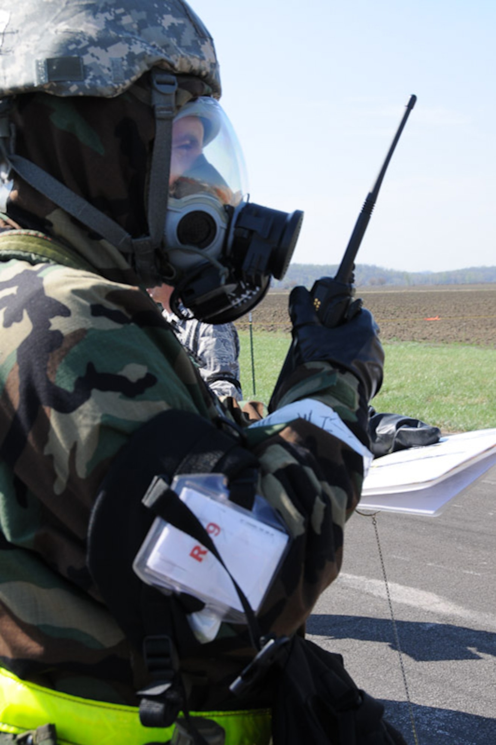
Estimate the clear badge holder's real width, not how big it looks in the image.
Approximately 11.9 centimetres.
how long is the thing, the black buckle at [259, 664]
Approximately 6.5 centimetres.
What's the spatial distance between the clear badge holder at [229, 539] and the black glove at [337, 342]?
Approximately 32.0 centimetres.
